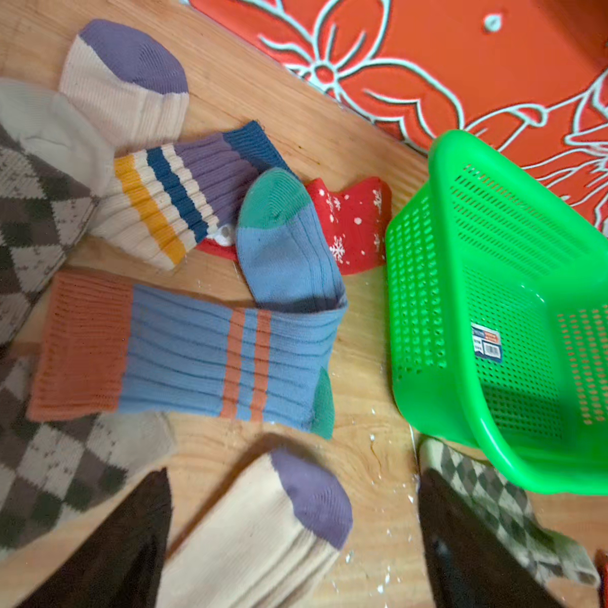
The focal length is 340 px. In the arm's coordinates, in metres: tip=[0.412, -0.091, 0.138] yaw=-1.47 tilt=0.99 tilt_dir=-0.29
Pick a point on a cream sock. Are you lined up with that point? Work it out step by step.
Cream sock: pixel (259, 554)
Spot straight below the gripper: (179, 471)
Offset right in the picture ≈ 0.048 m
Offset up in the picture ≈ -0.040 m
Picture right, in the arm's axes = (cos(yaw), sin(yaw)) = (cos(-1.47), sin(-1.47)) = (0.101, -0.995)
Picture up, in the arm's axes = (-sin(yaw), cos(yaw)) = (0.995, 0.101)
Move = offset right × picture right + offset up × picture up = 0.048 × (0.101, -0.995) + (-0.040) × (0.995, 0.101) = (-0.035, -0.052) m
New position = tip + move = (0.412, -0.091) + (-0.035, -0.052) = (0.377, -0.143) m
Length of the move = √((-0.035)² + (-0.052)²) = 0.063 m
Lined up (within 0.02 m)? 0.063 ≥ 0.02, so no
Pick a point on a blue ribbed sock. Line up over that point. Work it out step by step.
Blue ribbed sock: pixel (292, 275)
Spot straight below the gripper: (179, 471)
Offset right in the picture ≈ 0.062 m
Offset up in the picture ≈ 0.121 m
Picture right, in the arm's axes = (cos(yaw), sin(yaw)) = (cos(-1.47), sin(-1.47)) = (0.101, -0.995)
Picture up, in the arm's axes = (-sin(yaw), cos(yaw)) = (0.995, 0.101)
Move = offset right × picture right + offset up × picture up = 0.062 × (0.101, -0.995) + 0.121 × (0.995, 0.101) = (0.127, -0.049) m
New position = tip + move = (0.412, -0.091) + (0.127, -0.049) = (0.539, -0.140) m
Length of the move = √(0.127² + (-0.049)²) = 0.136 m
Already lined up (within 0.02 m)? 0.136 ≥ 0.02, so no
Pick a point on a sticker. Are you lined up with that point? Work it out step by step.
Sticker: pixel (488, 349)
Spot straight below the gripper: (179, 471)
Offset right in the picture ≈ 0.323 m
Offset up in the picture ≈ 0.109 m
Picture right, in the arm's axes = (cos(yaw), sin(yaw)) = (cos(-1.47), sin(-1.47)) = (0.101, -0.995)
Picture up, in the arm's axes = (-sin(yaw), cos(yaw)) = (0.995, 0.101)
Move = offset right × picture right + offset up × picture up = 0.323 × (0.101, -0.995) + 0.109 × (0.995, 0.101) = (0.141, -0.310) m
New position = tip + move = (0.412, -0.091) + (0.141, -0.310) = (0.553, -0.401) m
Length of the move = √(0.141² + (-0.310)²) = 0.341 m
Lined up (within 0.02 m)? 0.341 ≥ 0.02, so no
